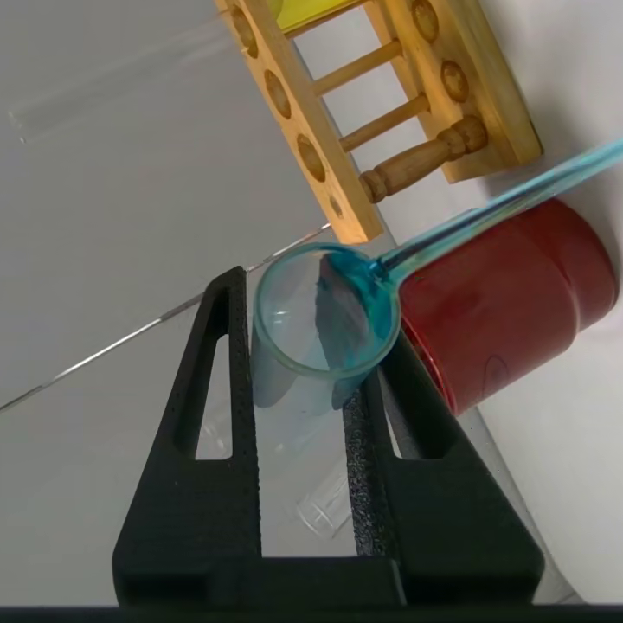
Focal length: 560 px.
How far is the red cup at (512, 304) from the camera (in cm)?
24.6
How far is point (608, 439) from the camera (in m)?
0.313
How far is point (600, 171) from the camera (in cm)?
21.4
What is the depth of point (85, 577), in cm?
46.1
